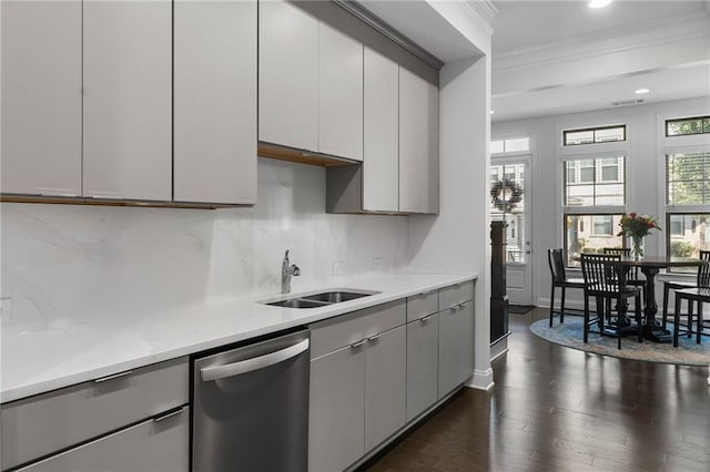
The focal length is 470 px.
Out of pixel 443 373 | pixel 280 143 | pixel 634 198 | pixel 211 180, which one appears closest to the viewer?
pixel 211 180

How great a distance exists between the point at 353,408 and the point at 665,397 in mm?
2693

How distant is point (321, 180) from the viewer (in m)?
3.17

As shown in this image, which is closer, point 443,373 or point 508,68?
point 443,373

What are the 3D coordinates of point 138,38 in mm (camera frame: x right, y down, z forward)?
(-781, -713, 1708)

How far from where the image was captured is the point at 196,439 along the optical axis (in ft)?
5.19

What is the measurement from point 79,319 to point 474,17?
3.28m

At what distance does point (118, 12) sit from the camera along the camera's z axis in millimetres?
1645

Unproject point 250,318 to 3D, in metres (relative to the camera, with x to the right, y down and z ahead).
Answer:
(-0.44, 0.35, 2.00)

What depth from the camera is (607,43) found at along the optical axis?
447 centimetres

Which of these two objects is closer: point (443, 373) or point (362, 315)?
point (362, 315)

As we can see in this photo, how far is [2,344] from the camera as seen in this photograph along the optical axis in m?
1.58

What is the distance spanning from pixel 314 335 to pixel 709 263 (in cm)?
505

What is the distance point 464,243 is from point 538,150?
4416 mm

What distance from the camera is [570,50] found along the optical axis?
4645 mm

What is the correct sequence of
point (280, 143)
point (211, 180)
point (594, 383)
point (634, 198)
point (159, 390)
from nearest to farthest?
point (159, 390) → point (211, 180) → point (280, 143) → point (594, 383) → point (634, 198)

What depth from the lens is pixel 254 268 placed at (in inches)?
104

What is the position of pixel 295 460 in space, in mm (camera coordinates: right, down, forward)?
(-247, 936, 1976)

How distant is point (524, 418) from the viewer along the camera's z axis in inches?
126

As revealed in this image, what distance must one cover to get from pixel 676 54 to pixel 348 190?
11.2 feet

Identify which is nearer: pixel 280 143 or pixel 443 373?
pixel 280 143

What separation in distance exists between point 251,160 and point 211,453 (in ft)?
3.98

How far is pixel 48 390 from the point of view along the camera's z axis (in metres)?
1.21
